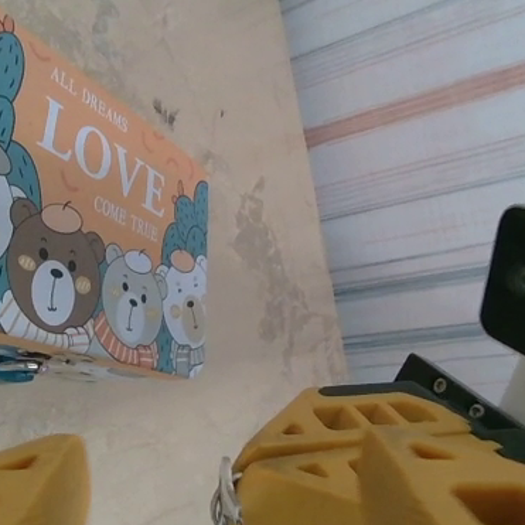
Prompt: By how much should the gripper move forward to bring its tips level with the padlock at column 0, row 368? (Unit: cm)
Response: 13

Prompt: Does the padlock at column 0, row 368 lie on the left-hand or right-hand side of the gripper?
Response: left

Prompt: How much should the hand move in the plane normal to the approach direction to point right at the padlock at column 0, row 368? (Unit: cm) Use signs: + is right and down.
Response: -10, 8

